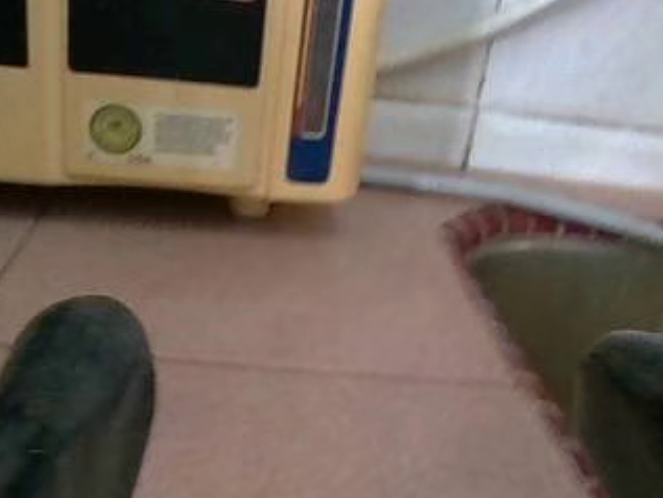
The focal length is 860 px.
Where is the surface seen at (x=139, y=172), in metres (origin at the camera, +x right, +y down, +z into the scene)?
(-0.077, -0.030, 0.336)

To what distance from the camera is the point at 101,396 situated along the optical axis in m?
0.079

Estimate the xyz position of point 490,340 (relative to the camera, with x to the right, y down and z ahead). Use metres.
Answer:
(0.058, 0.034, 0.309)

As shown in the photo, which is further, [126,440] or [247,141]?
[247,141]

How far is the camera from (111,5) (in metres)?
0.312

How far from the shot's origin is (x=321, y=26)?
0.330m

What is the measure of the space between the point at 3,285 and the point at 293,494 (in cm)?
14.3

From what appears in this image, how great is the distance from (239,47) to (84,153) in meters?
0.073

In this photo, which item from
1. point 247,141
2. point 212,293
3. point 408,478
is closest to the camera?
point 408,478

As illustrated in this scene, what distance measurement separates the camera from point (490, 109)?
52.3cm

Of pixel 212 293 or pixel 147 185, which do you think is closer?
pixel 212 293

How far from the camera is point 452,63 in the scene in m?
0.511

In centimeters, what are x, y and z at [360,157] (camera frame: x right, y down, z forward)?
(1.2, -3.8, 36.4)

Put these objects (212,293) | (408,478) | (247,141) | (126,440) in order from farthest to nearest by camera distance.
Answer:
(247,141) → (212,293) → (408,478) → (126,440)

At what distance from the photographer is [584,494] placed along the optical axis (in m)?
0.226

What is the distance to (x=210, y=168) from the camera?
341 mm

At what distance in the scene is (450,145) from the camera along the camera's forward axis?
0.527 metres

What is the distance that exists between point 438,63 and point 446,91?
0.056 ft

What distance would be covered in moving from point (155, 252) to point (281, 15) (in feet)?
0.339

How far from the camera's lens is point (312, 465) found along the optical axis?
0.729ft

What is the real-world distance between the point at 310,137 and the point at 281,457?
0.159 meters

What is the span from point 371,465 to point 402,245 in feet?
0.568

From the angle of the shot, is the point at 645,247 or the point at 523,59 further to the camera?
the point at 523,59
